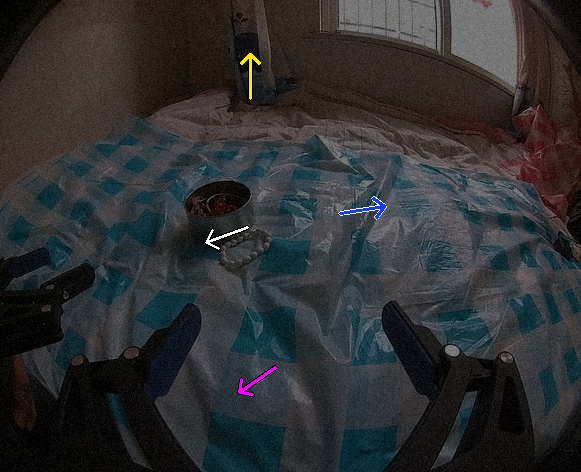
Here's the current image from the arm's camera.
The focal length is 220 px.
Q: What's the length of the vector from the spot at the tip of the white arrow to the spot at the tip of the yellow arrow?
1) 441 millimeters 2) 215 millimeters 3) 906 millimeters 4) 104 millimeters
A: 3
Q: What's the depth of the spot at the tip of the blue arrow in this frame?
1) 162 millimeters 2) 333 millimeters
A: 2
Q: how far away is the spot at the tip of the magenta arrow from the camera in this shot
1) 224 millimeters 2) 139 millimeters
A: 2
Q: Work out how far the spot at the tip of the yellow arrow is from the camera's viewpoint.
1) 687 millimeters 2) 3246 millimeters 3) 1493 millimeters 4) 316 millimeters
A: 1
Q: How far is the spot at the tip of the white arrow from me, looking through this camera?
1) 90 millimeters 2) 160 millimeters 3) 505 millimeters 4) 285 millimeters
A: 4
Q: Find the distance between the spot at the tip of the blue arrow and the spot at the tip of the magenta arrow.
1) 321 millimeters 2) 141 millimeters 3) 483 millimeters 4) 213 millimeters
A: 1
